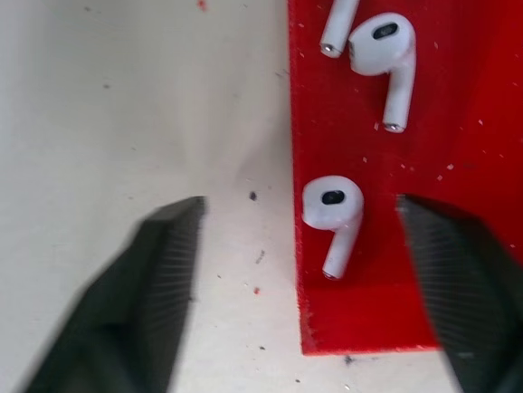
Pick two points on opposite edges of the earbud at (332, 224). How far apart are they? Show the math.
Real size ≈ 3.2 cm
Edges: (330, 278), (334, 176)
Size in pixels = sqrt((334 - 330)^2 + (278 - 176)^2) = 102 px
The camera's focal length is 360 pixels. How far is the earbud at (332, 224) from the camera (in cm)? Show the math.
Distance = focal length * real size / size in pixels = 360 * 3.2 / 102 = 11.3 cm
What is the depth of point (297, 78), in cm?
11.3
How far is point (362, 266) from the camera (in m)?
0.115
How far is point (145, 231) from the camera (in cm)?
7.4
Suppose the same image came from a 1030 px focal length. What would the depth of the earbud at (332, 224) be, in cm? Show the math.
Distance = focal length * real size / size in pixels = 1030 * 3.2 / 102 = 32.3 cm
